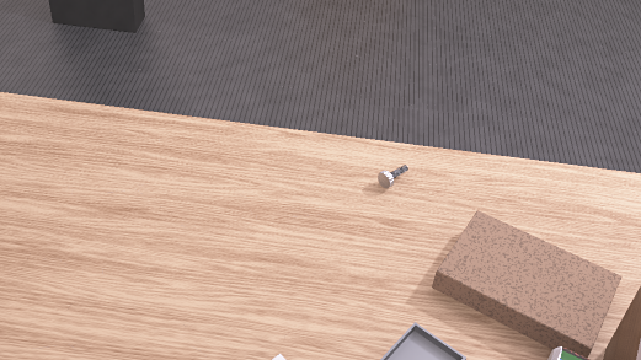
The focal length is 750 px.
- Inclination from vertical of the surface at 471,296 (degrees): 1 degree
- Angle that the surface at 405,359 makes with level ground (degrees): 0 degrees
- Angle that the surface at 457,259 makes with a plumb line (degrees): 90 degrees
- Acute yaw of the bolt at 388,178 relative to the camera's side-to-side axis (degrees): 42 degrees
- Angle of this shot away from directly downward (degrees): 47 degrees
